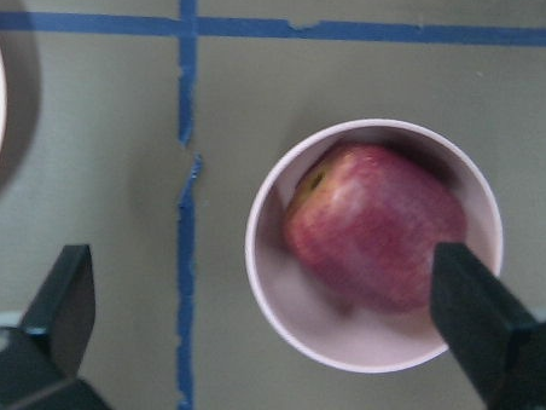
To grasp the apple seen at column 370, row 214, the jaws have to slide right.
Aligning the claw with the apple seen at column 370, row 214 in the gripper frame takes 55 millimeters to the right and 22 millimeters down.
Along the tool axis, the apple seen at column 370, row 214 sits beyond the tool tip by 99 millimeters.
